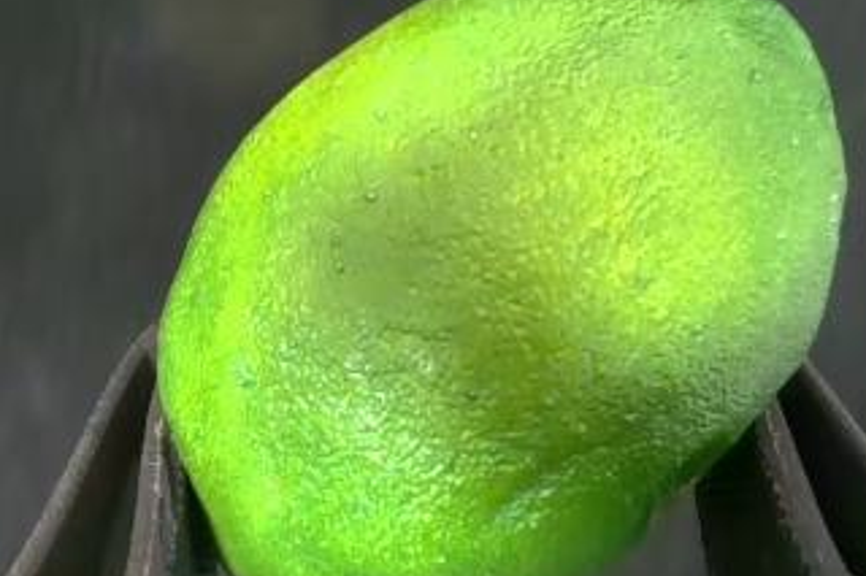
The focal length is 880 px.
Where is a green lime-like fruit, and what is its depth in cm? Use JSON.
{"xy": [504, 277], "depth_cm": 6.5}
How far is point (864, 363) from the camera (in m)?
0.195
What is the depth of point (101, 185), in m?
0.141
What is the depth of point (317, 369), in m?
0.066
